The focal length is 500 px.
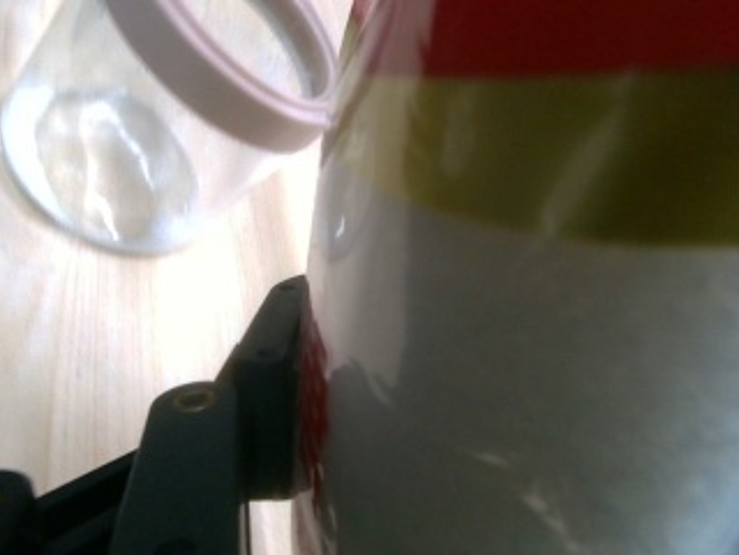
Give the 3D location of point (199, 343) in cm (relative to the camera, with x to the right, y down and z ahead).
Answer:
(-6.4, 2.5, 19.2)

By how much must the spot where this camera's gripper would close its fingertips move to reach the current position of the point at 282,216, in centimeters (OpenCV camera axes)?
(-5.5, -3.8, 14.4)

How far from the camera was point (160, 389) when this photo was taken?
17.3 cm

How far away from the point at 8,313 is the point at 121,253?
4.3 centimetres

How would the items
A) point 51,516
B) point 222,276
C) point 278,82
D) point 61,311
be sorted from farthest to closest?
point 222,276 → point 61,311 → point 278,82 → point 51,516

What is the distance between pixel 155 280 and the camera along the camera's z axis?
0.619 ft

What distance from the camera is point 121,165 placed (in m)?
0.158

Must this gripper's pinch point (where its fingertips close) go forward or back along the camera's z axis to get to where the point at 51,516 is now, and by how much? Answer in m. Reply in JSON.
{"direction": "back", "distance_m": 0.049}

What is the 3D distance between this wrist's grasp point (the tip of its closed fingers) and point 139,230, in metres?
0.119

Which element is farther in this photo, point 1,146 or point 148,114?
point 1,146

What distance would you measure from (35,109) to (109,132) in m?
0.026

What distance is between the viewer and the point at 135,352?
17.2 centimetres

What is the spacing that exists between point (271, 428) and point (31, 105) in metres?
0.138

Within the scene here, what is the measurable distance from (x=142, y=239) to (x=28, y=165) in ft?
0.135

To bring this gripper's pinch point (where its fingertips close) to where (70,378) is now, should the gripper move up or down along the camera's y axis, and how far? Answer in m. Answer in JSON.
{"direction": "down", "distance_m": 0.024}

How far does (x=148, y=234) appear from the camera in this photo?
7.27 inches

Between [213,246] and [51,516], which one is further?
[213,246]

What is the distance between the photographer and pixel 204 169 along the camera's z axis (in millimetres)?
162

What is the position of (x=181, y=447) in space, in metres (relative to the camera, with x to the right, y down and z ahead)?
(-0.024, 0.022, 0.064)

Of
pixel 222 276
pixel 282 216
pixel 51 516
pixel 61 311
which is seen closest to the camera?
pixel 51 516

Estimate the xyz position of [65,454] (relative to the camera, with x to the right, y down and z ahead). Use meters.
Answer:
(-0.087, 0.051, 0.145)

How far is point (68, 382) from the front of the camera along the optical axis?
153 millimetres

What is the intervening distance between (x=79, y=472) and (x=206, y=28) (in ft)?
0.416

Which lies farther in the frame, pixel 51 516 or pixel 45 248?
pixel 45 248

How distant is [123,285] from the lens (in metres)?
0.179

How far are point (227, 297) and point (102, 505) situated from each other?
14.7cm

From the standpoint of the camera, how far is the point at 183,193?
172 mm
